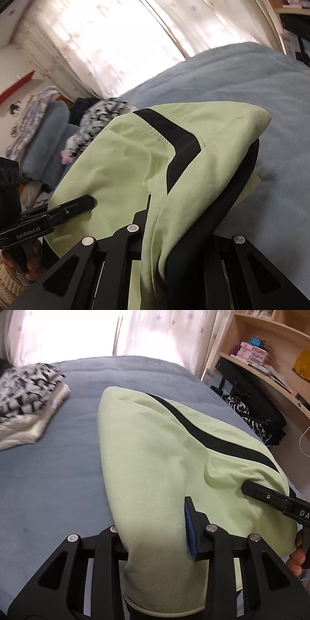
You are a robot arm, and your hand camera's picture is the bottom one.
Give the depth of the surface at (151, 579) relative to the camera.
6.6 centimetres, roughly.
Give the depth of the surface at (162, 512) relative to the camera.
8.8 centimetres, roughly.
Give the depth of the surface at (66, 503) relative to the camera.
26.5 centimetres, roughly.
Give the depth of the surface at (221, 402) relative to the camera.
77.3 centimetres, roughly.
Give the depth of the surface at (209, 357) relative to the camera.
117.8 centimetres, roughly.
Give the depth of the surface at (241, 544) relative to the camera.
6.4 centimetres, roughly.
